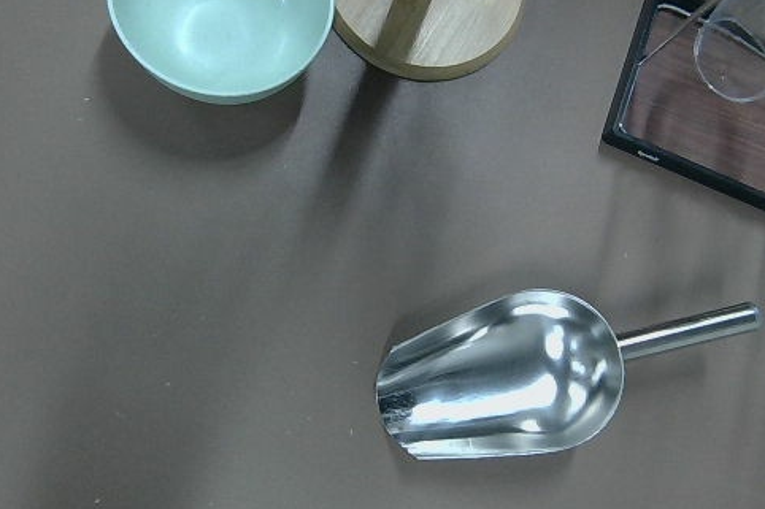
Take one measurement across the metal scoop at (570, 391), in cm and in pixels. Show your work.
Actual size ≈ 9.2 cm
Edge pixels: (564, 294), (574, 446)
Size in pixels = √((574 - 564)² + (446 - 294)²) = 152 px
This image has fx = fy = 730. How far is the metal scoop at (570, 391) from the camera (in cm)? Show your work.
Depth = focal length × actual size / size in pixels = 730 × 9.2 / 152 = 44.2 cm
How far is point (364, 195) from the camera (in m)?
0.486
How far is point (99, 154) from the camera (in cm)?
46.4
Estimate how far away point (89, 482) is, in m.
0.423
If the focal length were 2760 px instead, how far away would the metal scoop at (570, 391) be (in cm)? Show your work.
Depth = focal length × actual size / size in pixels = 2760 × 9.2 / 152 = 167.1 cm
